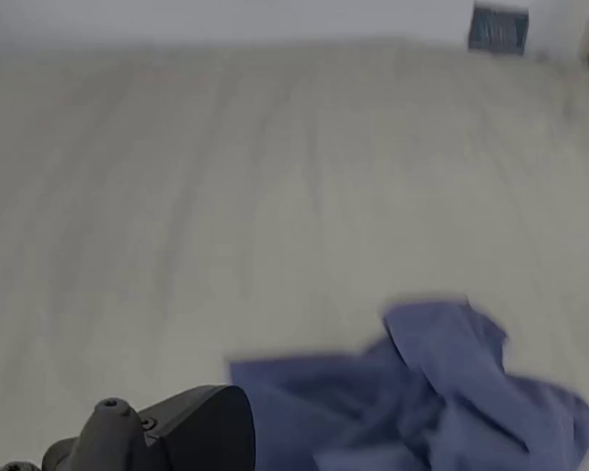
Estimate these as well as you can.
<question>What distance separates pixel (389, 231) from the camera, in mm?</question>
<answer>It's about 436 mm away.</answer>
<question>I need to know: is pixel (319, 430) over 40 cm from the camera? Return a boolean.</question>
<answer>False</answer>
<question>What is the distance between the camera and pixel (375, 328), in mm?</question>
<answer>About 353 mm.</answer>
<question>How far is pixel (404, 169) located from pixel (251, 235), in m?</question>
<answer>~0.221 m</answer>
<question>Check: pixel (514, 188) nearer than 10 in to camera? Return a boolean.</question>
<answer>False</answer>
